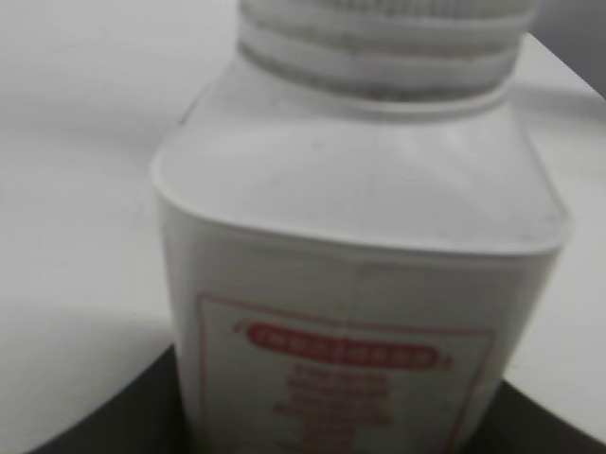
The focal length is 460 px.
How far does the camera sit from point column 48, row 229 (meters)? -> 0.187
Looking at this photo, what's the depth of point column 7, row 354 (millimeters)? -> 148
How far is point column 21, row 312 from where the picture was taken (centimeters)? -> 15.9
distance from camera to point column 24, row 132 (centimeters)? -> 23.2
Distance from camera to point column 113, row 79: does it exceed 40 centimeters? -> Nope.
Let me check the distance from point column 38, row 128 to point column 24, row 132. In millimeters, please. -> 7
